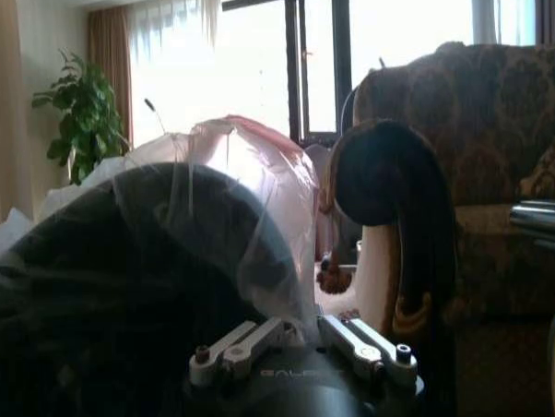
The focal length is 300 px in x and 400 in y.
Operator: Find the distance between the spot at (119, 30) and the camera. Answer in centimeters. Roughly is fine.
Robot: Roughly 358 centimetres.
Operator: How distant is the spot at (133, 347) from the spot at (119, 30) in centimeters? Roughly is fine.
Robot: Approximately 417 centimetres.
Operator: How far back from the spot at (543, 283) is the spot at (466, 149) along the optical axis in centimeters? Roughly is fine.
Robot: 51 centimetres.
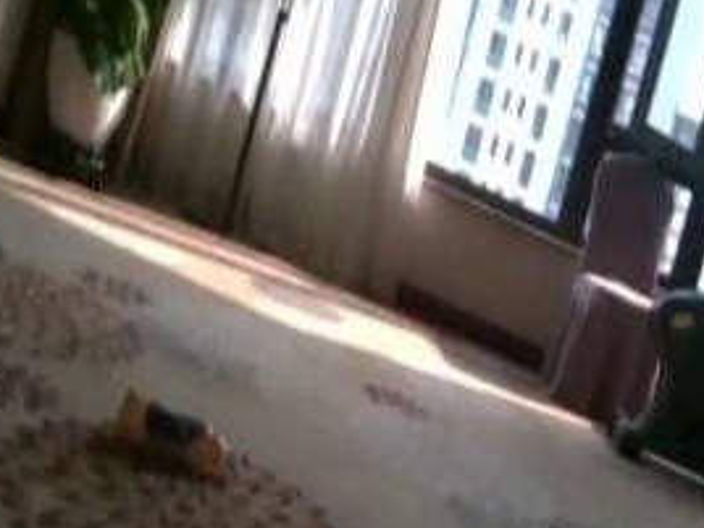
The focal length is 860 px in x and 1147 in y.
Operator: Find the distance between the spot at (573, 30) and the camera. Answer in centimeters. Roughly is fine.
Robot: Roughly 404 centimetres.
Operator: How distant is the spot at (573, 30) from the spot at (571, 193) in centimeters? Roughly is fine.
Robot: Approximately 59 centimetres.
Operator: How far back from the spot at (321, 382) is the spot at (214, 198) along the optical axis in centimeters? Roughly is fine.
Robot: 170 centimetres.
